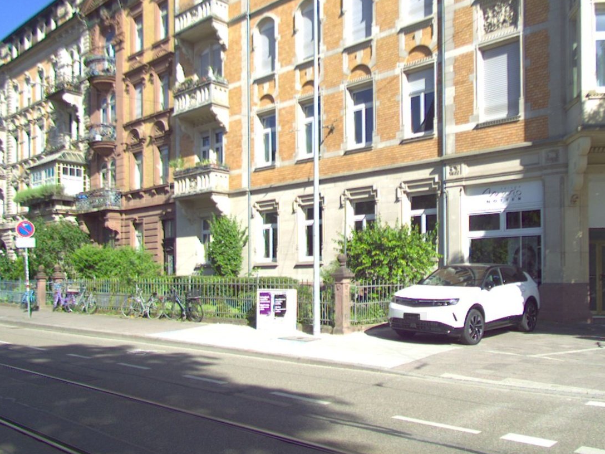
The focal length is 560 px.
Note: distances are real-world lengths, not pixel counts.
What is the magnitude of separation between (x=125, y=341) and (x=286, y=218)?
1063 cm

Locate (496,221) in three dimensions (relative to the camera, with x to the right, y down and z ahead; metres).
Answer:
(7.17, -0.17, 20.51)

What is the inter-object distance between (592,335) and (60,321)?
50.7ft

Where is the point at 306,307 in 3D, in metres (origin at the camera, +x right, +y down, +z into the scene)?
(0.10, 2.06, 14.38)

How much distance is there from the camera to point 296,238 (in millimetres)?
22289

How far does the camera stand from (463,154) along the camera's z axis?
1735 cm

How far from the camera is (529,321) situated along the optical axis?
13.1 m

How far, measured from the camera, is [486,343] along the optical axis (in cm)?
1068

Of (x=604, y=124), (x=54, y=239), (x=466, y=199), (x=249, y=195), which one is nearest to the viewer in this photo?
(x=604, y=124)

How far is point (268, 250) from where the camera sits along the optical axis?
77.5ft

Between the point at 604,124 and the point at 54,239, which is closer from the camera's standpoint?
the point at 604,124

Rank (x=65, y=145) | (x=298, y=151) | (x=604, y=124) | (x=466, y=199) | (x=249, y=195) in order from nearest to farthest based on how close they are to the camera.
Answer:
(x=604, y=124) → (x=466, y=199) → (x=298, y=151) → (x=249, y=195) → (x=65, y=145)

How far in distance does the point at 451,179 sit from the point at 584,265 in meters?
4.67

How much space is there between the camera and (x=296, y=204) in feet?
73.5

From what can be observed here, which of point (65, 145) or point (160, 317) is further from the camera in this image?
point (65, 145)

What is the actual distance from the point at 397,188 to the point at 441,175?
1663 millimetres

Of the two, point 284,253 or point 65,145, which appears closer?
point 284,253

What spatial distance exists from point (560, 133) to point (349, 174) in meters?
7.54

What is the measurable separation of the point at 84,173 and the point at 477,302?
28406mm

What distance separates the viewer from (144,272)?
19.1 m

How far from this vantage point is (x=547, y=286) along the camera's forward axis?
15.4 metres

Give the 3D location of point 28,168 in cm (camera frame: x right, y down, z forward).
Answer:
(-1953, -402, 4023)

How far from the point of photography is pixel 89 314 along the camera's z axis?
1992 centimetres
